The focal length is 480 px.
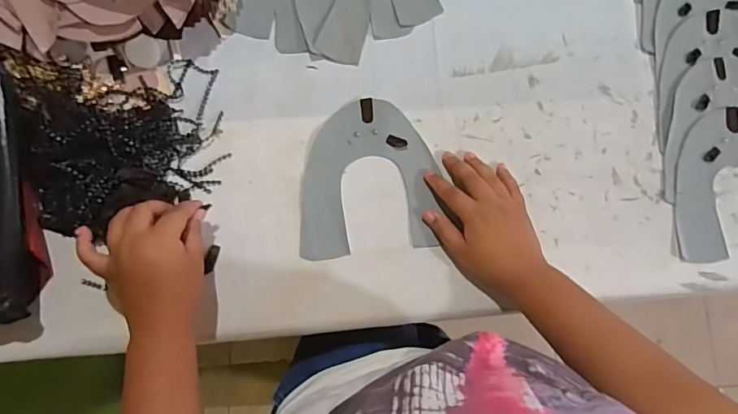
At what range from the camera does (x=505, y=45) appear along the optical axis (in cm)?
53.7

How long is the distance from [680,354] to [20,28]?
1.474 meters

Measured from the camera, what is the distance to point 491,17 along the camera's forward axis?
54.2 cm

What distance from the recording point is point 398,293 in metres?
0.477

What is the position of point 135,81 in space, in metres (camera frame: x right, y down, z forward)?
(-0.250, -0.134, 0.516)

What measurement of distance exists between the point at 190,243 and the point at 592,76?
458mm

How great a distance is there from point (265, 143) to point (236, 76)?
0.084 metres

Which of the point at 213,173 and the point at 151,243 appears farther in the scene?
the point at 213,173

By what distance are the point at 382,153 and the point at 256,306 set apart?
7.92 inches

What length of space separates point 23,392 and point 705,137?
1037 millimetres

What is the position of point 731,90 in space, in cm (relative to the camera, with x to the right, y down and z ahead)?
(39.9, -12.8, 53.0)

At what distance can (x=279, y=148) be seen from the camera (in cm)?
51.1

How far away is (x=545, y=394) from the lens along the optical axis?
0.288 metres

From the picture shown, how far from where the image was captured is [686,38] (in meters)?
0.544

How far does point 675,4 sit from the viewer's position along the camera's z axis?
1.818ft

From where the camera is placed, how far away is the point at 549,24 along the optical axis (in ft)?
1.783

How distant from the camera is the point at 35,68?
19.55 inches

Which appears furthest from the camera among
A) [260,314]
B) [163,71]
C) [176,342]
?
[163,71]

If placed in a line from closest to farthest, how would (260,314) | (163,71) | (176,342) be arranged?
1. (176,342)
2. (260,314)
3. (163,71)

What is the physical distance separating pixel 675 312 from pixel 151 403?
131.4 cm

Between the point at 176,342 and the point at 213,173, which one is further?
the point at 213,173

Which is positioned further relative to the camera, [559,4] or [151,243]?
[559,4]

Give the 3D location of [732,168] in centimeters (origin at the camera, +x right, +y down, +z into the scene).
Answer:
(39.0, -4.1, 51.6)
